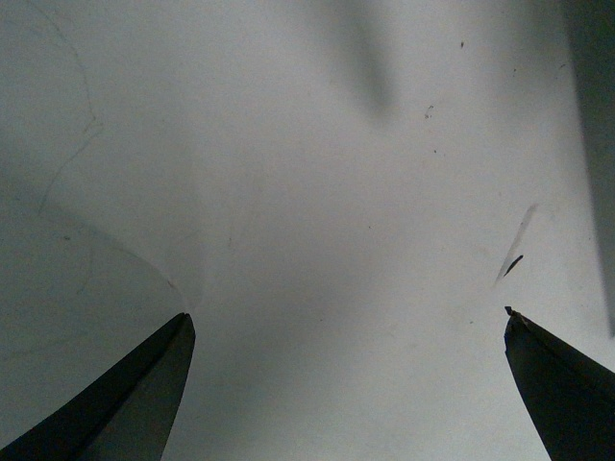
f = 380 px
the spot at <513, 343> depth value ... 10 centimeters.
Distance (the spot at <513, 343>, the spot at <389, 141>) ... 7 centimeters.
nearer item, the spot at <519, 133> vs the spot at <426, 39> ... The spot at <426, 39>.
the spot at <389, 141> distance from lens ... 12 centimeters.
